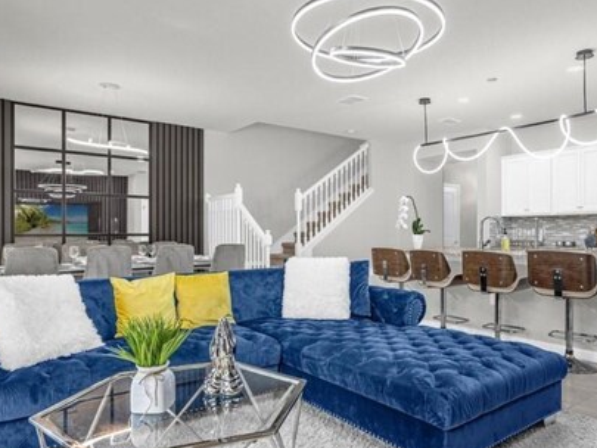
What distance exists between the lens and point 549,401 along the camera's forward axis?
103 inches

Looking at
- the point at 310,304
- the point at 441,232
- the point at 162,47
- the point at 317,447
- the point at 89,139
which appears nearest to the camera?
the point at 317,447

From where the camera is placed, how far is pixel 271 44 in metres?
4.58

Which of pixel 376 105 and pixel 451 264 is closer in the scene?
pixel 451 264

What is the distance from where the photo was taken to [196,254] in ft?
27.3

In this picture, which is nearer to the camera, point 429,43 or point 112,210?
point 429,43

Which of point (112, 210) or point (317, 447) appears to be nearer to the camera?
point (317, 447)

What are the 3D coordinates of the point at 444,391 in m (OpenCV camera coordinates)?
(0.65, 0.74, 2.11)

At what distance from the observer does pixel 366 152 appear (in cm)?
909

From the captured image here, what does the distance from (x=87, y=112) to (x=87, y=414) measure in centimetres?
644

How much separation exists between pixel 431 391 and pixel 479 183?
6.35m

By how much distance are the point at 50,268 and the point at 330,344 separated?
305cm

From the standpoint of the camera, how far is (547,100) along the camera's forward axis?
241 inches

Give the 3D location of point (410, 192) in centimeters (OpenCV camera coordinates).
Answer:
(217, -61, 937)

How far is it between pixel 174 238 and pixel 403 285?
4.17 metres

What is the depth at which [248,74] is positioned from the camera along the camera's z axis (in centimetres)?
542

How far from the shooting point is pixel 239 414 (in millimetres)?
1851

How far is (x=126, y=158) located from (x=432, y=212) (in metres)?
5.59

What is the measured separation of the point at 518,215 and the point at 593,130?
158cm

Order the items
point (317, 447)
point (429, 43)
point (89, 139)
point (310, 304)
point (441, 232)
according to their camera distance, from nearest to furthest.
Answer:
1. point (317, 447)
2. point (429, 43)
3. point (310, 304)
4. point (89, 139)
5. point (441, 232)

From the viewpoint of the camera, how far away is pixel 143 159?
26.2ft

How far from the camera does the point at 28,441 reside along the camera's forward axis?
2.39 metres

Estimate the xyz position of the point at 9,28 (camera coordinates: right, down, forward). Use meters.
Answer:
(-2.41, -1.63, 4.40)
